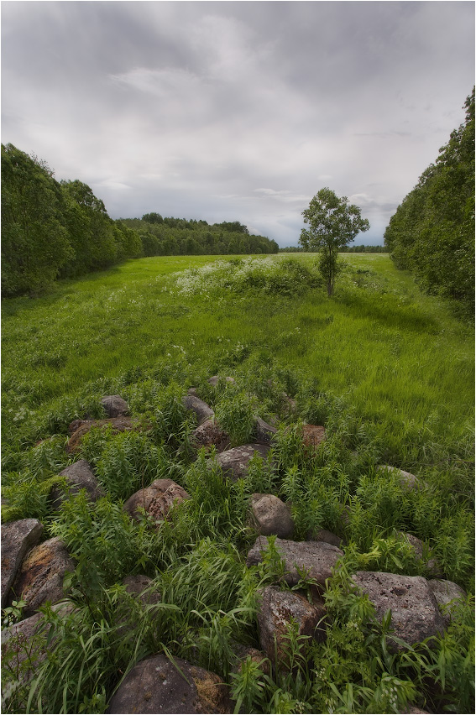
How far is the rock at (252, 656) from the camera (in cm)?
276.8
